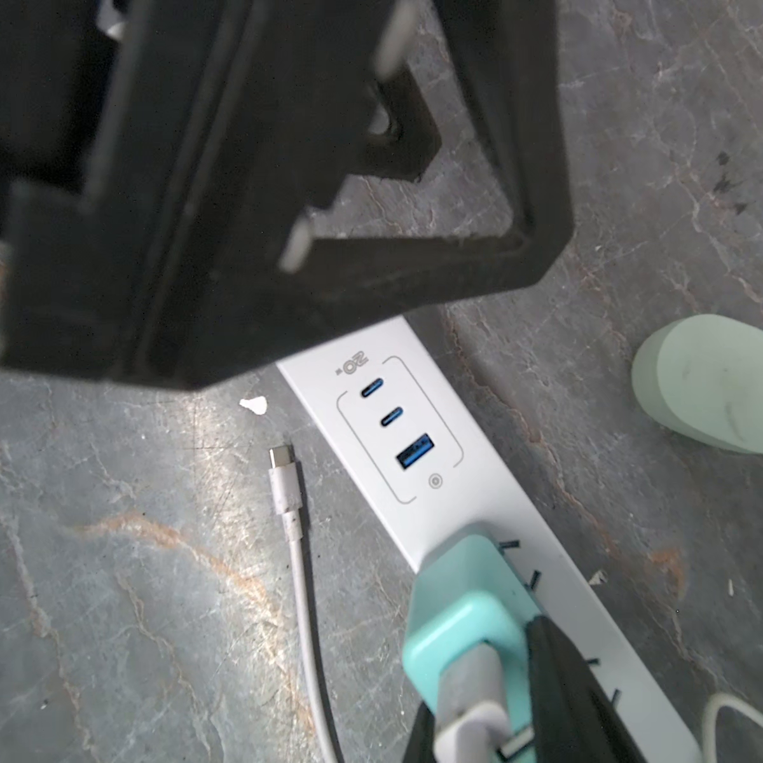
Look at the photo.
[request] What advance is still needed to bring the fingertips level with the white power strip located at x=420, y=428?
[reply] 6.0 centimeters
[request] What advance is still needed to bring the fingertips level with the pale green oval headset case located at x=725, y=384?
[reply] 9.6 centimeters
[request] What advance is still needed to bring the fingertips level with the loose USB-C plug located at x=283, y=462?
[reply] 6.7 centimeters
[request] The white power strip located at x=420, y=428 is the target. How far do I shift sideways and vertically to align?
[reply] left 0.6 centimeters, up 0.9 centimeters
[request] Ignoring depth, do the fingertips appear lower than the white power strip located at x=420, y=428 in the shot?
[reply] yes
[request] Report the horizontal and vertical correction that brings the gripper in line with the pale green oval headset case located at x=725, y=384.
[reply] right 11.8 centimeters, up 0.7 centimeters
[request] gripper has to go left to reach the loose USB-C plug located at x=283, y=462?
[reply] yes
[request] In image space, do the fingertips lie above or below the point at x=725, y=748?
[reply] above
